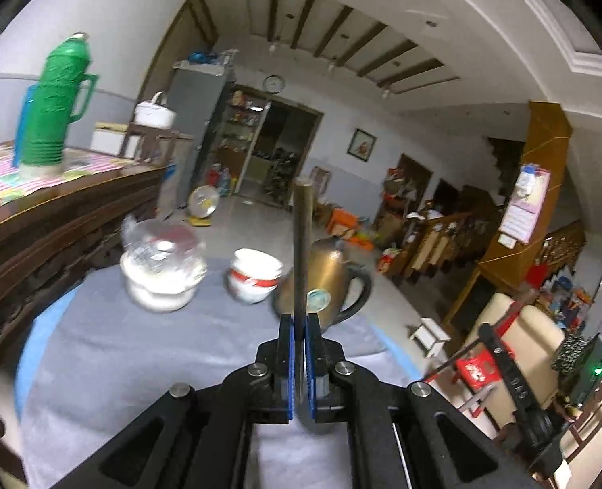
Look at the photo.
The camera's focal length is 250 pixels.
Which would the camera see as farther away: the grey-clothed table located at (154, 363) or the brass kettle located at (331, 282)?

It's the brass kettle.

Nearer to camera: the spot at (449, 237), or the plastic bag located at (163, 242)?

The nearer one is the plastic bag located at (163, 242).

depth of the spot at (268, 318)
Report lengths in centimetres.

I'd estimate 56.9 centimetres.

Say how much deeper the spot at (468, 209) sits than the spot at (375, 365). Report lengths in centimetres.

429.8 centimetres more distance.

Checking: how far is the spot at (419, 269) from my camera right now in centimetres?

319.1 centimetres or so.

